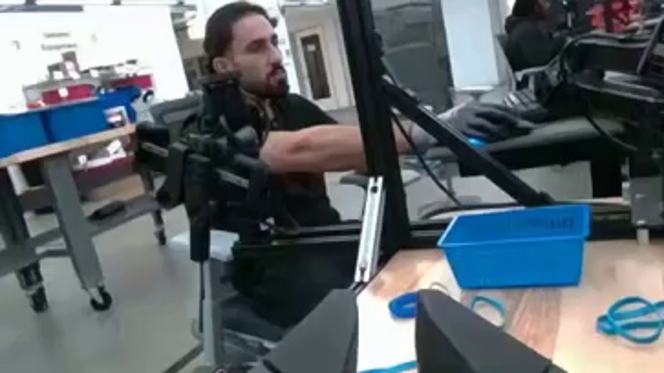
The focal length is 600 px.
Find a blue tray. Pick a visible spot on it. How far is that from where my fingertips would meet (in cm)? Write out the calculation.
Where the fingertips would meet: pixel (388, 315), depth ~ 10.9 cm
Blue tray: pixel (509, 247), depth ~ 62.0 cm
Forward = object depth - fingertip depth = 62.0 - 10.9 = 51.1 cm
Right of the fingertips ~ 17.6 cm
Down from the fingertips ~ 1.7 cm
Total distance = sqrt(forward**2 + right**2 + down**2) = sqrt(51.1**2 + 17.6**2 + 1.7**2) = 54.1 cm
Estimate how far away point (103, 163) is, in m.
4.857
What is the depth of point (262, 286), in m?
0.987
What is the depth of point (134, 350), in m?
2.812
